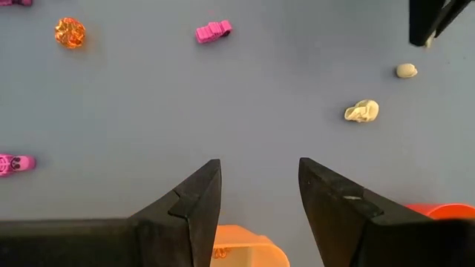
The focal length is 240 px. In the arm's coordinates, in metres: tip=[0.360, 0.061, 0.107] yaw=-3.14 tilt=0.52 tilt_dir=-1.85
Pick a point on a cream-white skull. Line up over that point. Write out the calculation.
Cream-white skull: pixel (361, 113)
Going straight down, the gripper lands at: (228, 170)
Gap right in the image ~ 0.130 m
Gap up in the image ~ 0.055 m
Image right, in the arm's axes = (cos(yaw), sin(yaw)) = (cos(-3.14), sin(-3.14)) = (-1.000, -0.002)
Image up, in the arm's axes = (-sin(yaw), cos(yaw)) = (0.002, -1.000)
Move = gap right * image right + gap up * image up = 0.130 * (-1.000, -0.002) + 0.055 * (0.002, -1.000) = (-0.130, -0.055) m
New position = tip + move = (0.360, 0.061) + (-0.130, -0.055) = (0.230, 0.006) m
Distance to move = sqrt((-0.130)**2 + (-0.055)**2) = 0.141 m
Lined up before the move (within 0.02 m)? 0.141 >= 0.02, so no
